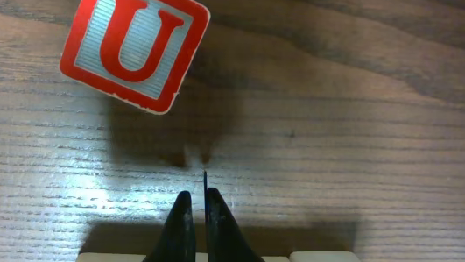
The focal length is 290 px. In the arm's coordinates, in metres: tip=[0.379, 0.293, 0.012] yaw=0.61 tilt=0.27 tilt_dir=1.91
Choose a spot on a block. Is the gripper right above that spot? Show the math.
Block: pixel (330, 257)
Where the gripper would land: (188, 191)
Offset right in the image ≈ 0.062 m
Offset up in the image ≈ -0.032 m
Image right, in the arm's axes = (cos(yaw), sin(yaw)) = (cos(0.61), sin(0.61)) = (0.820, 0.573)
Image up, in the arm's axes = (-sin(yaw), cos(yaw)) = (-0.573, 0.820)
Move = offset right * image right + offset up * image up = 0.062 * (0.820, 0.573) + (-0.032) * (-0.573, 0.820) = (0.069, 0.009) m
Target = tip + move = (0.379, 0.293) + (0.069, 0.009) = (0.448, 0.302) m
Distance to move = sqrt(0.069^2 + 0.009^2) = 0.070 m
Lined up (within 0.02 m)? 0.070 >= 0.02, so no
